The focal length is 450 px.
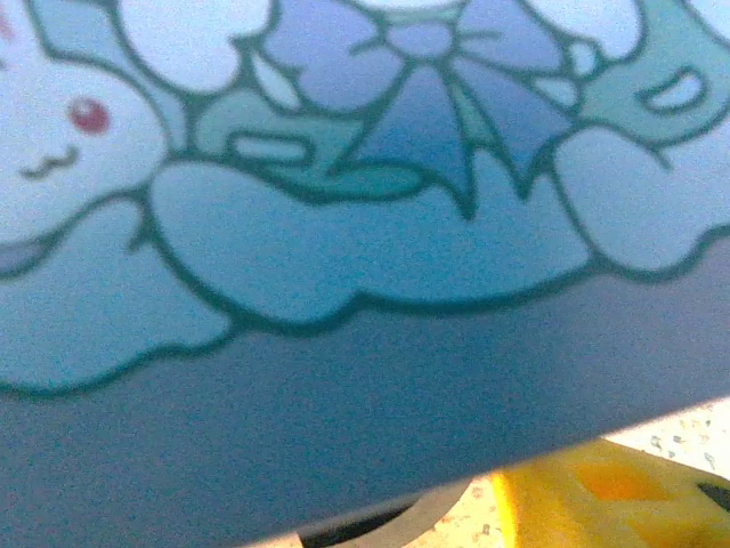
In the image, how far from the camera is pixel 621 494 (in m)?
0.07

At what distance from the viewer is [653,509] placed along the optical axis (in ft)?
0.19

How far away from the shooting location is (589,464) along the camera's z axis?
0.07 meters

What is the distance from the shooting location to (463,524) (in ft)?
0.32

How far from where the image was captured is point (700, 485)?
0.06m

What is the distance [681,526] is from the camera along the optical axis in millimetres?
56

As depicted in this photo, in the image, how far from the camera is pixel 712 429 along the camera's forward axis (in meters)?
0.11

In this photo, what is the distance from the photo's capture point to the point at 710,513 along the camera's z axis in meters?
0.06
